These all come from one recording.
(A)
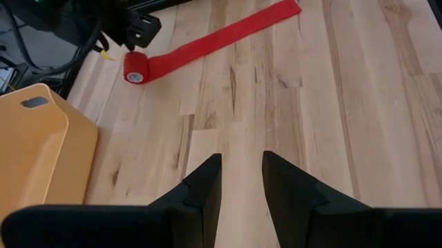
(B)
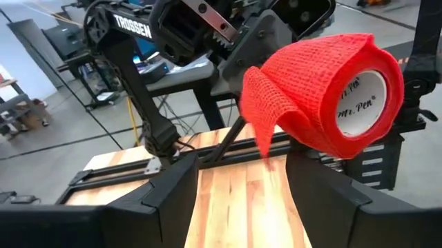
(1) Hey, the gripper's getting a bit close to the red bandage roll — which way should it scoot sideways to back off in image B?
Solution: left
